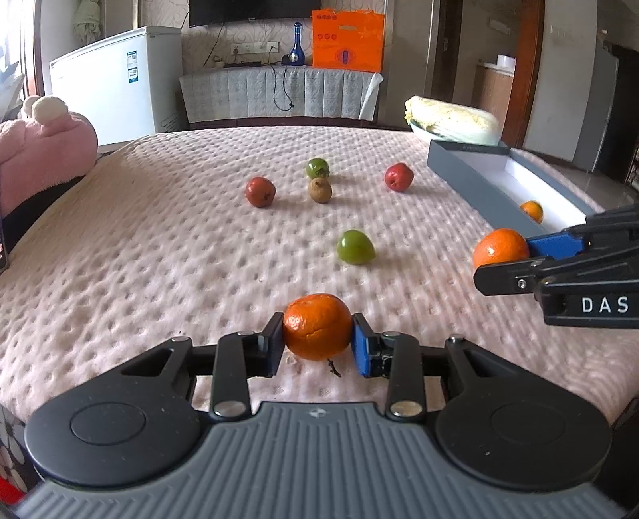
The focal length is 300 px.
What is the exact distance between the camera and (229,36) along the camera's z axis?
66.09 inches

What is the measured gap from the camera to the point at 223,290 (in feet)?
0.688

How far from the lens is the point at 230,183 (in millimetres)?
349

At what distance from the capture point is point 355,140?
0.499 metres

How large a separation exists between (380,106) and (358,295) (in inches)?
84.97

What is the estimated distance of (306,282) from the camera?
22.1cm

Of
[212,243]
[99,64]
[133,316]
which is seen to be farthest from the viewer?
[99,64]

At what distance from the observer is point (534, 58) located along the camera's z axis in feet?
5.369

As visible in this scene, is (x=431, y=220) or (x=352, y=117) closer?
(x=431, y=220)

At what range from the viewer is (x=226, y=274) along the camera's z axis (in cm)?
22.4

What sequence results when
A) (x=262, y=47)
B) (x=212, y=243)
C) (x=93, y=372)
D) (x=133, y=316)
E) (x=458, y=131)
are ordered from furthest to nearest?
(x=262, y=47) > (x=458, y=131) > (x=212, y=243) > (x=133, y=316) > (x=93, y=372)

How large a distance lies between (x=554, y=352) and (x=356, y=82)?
1.765m

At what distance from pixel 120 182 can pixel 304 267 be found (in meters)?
0.316

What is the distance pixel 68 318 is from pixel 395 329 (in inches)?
9.71

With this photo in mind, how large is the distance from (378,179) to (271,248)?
192mm

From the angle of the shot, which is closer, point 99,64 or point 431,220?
point 431,220

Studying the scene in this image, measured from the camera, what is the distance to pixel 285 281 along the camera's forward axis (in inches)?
8.69

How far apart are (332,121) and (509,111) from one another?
1849 mm

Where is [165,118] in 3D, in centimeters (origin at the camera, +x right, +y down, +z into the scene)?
(-97.2, -84.1, 157.8)

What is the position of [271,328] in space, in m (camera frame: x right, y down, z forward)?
(-0.021, 0.034, 0.126)

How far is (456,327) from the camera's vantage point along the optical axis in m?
0.188

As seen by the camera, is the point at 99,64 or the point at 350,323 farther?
the point at 99,64

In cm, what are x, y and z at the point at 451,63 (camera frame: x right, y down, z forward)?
(155.4, -220.7, 274.7)
